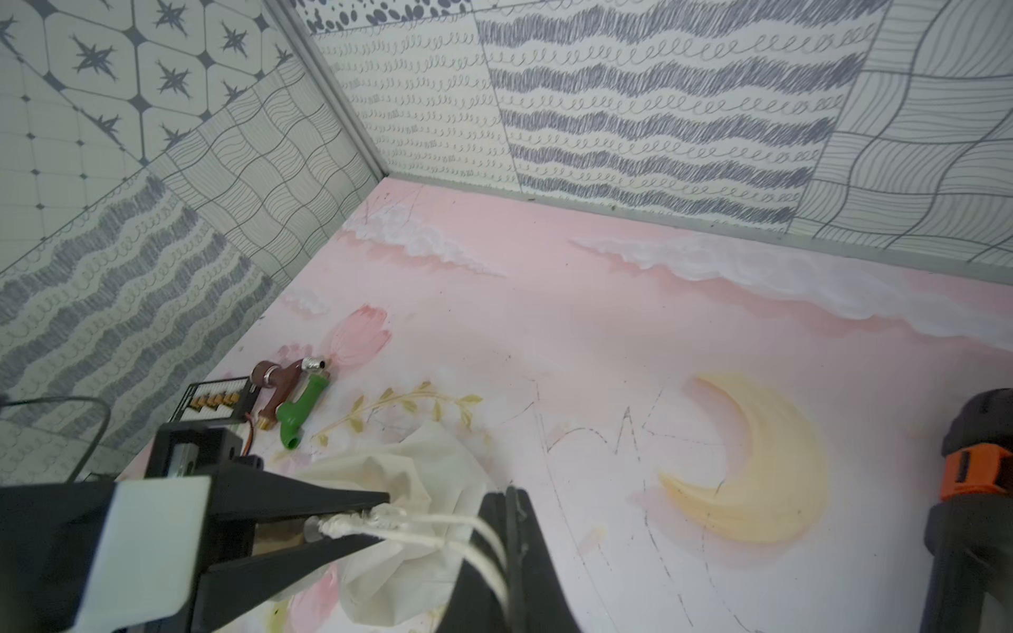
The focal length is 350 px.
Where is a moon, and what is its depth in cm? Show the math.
Position in the image: (768, 502)
Edge pixels: (724, 536), (779, 393)
Apparent size = sqrt((779 - 724)**2 + (536 - 393)**2) = 153 px
True size ~ 14.4 cm
Distance = focal length * true size / apparent size = 350 * 14.4 / 153 = 32.9 cm
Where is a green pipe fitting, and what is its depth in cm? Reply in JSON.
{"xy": [293, 412], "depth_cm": 50.0}
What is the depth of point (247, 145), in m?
0.640
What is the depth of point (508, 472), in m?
0.396
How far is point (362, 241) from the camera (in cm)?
71.7
